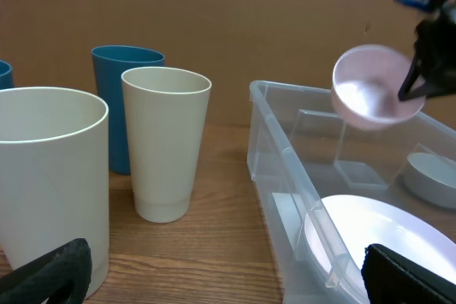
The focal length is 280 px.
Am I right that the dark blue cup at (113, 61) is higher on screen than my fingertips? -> Yes.
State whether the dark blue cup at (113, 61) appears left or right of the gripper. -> Left.
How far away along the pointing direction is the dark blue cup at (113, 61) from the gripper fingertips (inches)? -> ~10.1 inches.
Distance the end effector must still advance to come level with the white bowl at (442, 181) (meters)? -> ~0.264 meters.
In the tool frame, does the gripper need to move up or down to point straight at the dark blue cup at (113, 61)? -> Up.
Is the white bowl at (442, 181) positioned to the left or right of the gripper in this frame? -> Right.
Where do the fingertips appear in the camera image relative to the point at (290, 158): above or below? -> Below.
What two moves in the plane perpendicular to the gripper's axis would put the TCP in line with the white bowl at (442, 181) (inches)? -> Right 11.9 inches, then down 5.2 inches.
